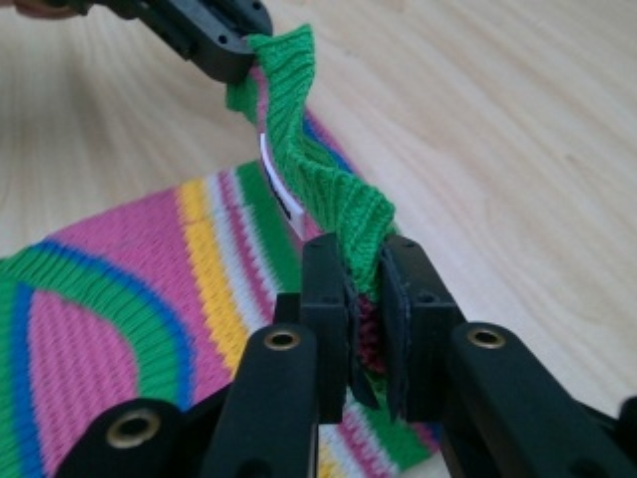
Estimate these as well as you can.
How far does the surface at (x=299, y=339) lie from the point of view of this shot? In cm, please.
7.0
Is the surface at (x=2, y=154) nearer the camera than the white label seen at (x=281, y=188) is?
No
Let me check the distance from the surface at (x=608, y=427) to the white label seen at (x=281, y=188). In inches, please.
4.0
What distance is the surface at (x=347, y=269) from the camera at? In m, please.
0.099
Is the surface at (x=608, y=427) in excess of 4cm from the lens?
Yes
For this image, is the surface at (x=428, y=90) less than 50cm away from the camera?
Yes
